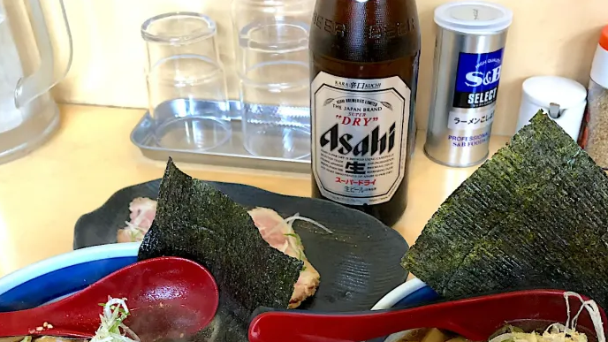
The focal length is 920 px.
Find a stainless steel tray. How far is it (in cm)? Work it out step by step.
Pixel: (216, 154)
Edge pixels: (131, 136), (309, 163)
Span in the image = √((309 - 131)² + (163 - 136)²) = 180 px
Physical span ≈ 13.7 cm
Depth = focal length × physical span / span in the image = 920 × 13.7 / 180 = 70.0 cm
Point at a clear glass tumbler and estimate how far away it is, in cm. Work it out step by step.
Pixel: (186, 82)
Edge pixels: (174, 13), (197, 151)
Span in the image = √((197 - 174)² + (151 - 13)²) = 140 px
Physical span ≈ 11.1 cm
Depth = focal length × physical span / span in the image = 920 × 11.1 / 140 = 72.9 cm
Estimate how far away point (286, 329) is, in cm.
43.3
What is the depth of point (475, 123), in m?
0.665
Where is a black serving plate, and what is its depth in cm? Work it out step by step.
Pixel: (332, 254)
Edge pixels: (86, 214), (406, 272)
Span in the image = √((406 - 86)² + (272 - 214)²) = 325 px
Physical span ≈ 21.2 cm
Depth = focal length × physical span / span in the image = 920 × 21.2 / 325 = 60.0 cm
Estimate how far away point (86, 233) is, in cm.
59.8
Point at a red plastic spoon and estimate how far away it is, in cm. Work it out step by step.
Pixel: (408, 319)
Edge pixels: (249, 335), (602, 311)
Span in the image = √((602 - 249)² + (335 - 311)²) = 354 px
Physical span ≈ 17.3 cm
Depth = focal length × physical span / span in the image = 920 × 17.3 / 354 = 45.0 cm
